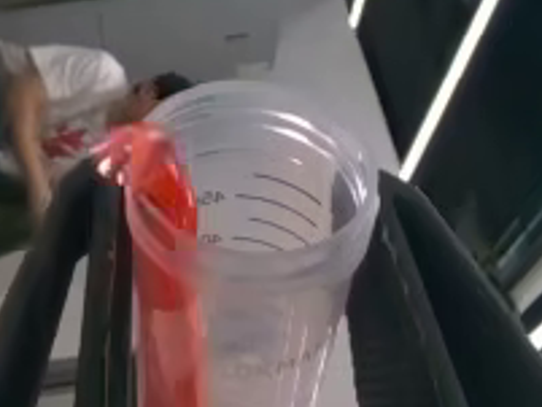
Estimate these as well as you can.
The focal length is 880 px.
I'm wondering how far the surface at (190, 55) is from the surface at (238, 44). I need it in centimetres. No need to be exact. about 20 centimetres
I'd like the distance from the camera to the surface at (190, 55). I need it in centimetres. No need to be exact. about 356 centimetres
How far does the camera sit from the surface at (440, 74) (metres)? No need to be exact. about 4.91 metres
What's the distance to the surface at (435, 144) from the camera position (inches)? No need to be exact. about 193 inches
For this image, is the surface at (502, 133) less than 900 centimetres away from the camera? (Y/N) Y
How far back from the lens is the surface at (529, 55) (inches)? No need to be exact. about 182 inches
